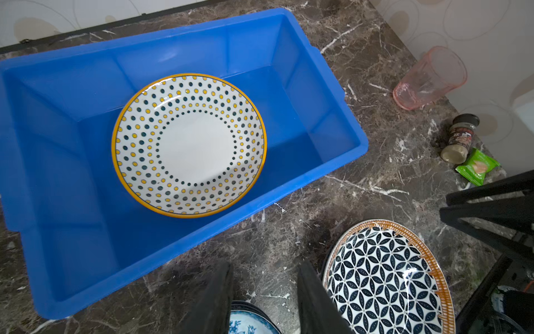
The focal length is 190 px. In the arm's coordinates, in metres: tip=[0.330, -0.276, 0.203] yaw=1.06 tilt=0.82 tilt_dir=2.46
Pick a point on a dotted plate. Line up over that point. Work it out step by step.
Dotted plate: at (190, 143)
Spot straight below the gripper: (238, 251)
Offset right in the image ≈ -0.081 m
Offset up in the image ≈ 0.144 m
Image right, in the arm's axes = (cos(yaw), sin(yaw)) = (cos(1.06), sin(1.06)) = (0.489, 0.872)
Image up, in the arm's axes = (-sin(yaw), cos(yaw)) = (-0.872, 0.489)
Move = offset right × image right + offset up × image up = -0.081 × (0.489, 0.872) + 0.144 × (-0.872, 0.489) = (-0.165, 0.000) m
Target = tip + move = (0.330, -0.276) + (-0.165, 0.000) = (0.165, -0.276) m
Length of the move = √((-0.165)² + 0.000²) = 0.165 m
Already lined up (within 0.02 m)? 0.165 ≥ 0.02, so no
